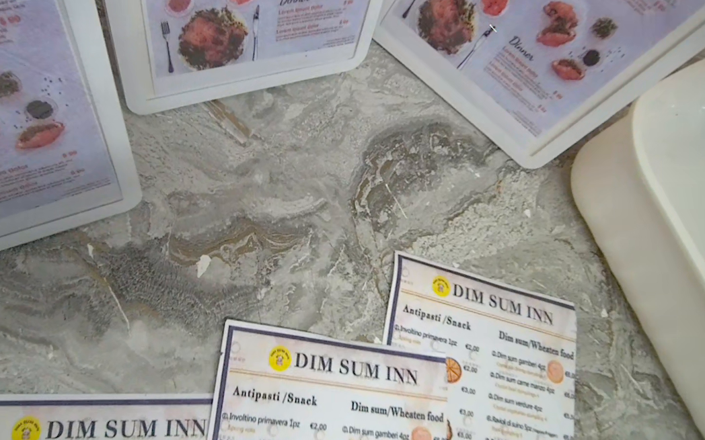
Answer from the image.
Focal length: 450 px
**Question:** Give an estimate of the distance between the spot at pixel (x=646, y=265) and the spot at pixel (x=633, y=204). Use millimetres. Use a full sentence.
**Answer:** Taking depth into account, the spot at pixel (x=646, y=265) and the spot at pixel (x=633, y=204) are 41 millimeters apart.

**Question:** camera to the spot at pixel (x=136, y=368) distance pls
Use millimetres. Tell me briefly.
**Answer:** The spot at pixel (x=136, y=368) sits 228 millimeters from the camera.

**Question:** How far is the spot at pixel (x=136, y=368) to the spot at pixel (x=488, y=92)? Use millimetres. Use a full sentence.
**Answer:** The actual distance between the spot at pixel (x=136, y=368) and the spot at pixel (x=488, y=92) is close to 269 millimeters.

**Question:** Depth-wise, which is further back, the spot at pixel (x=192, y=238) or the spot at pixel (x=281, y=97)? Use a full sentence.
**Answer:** Comparing the spot at pixel (x=192, y=238) with the spot at pixel (x=281, y=97), the object at greater depth is the spot at pixel (x=281, y=97).

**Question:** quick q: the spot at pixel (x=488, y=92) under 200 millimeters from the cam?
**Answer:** no

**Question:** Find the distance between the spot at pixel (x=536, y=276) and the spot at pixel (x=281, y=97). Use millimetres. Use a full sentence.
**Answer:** distance from the spot at pixel (x=536, y=276) to the spot at pixel (x=281, y=97) is roughly 213 millimeters

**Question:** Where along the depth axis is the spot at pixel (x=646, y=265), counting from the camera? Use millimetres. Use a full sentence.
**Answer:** Measured from the camera, the spot at pixel (x=646, y=265) is 323 millimeters away.

